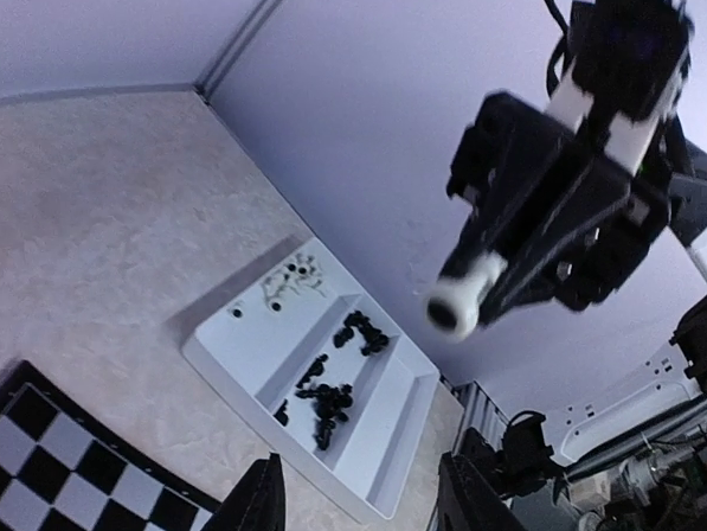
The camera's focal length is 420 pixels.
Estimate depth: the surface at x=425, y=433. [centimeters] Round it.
Approximately 54 cm
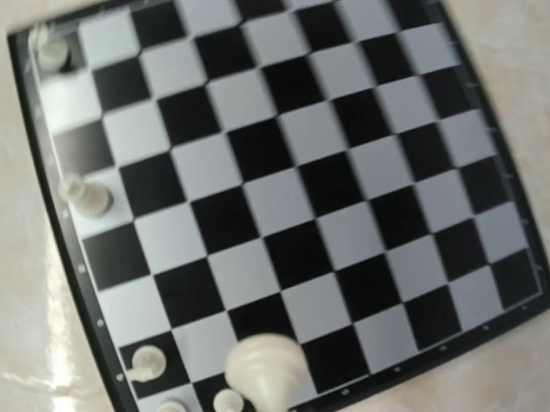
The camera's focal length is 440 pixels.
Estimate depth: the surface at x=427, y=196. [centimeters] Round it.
Approximately 26 cm
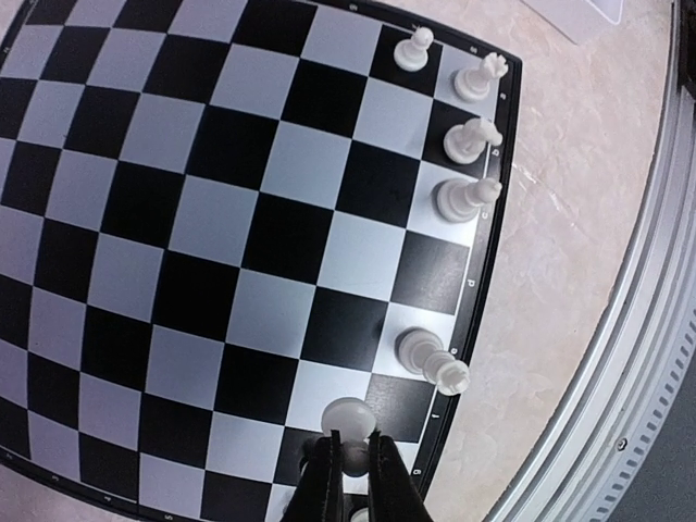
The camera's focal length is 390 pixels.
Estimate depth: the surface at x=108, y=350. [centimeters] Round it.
Approximately 14 cm
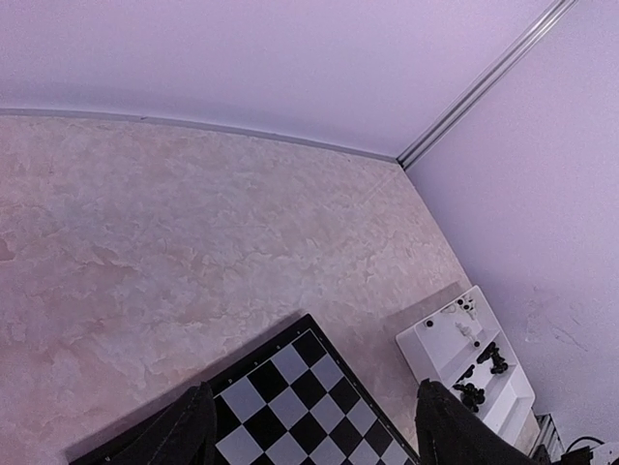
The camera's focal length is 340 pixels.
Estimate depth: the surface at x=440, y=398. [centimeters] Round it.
Approximately 8 cm
